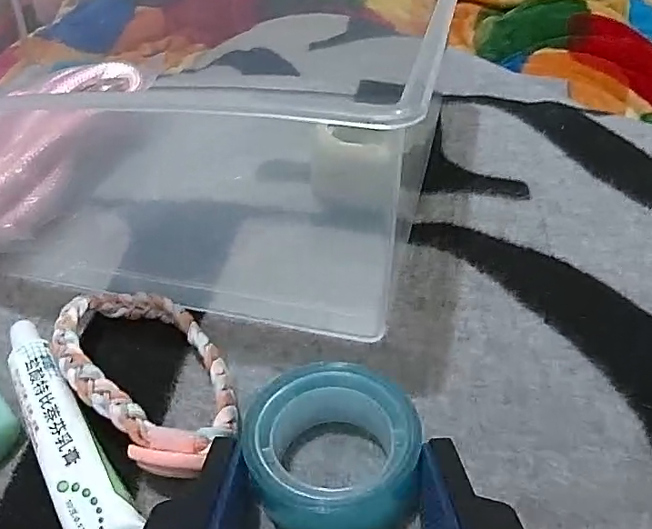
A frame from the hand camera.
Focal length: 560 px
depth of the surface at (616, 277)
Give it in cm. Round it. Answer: 17
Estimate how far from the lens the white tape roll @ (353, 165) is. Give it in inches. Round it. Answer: 5
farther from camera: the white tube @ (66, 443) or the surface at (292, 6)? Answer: surface at (292, 6)
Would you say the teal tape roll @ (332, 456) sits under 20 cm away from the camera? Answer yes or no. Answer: yes
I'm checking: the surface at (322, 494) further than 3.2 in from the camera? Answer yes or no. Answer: yes
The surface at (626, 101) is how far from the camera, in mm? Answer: 480
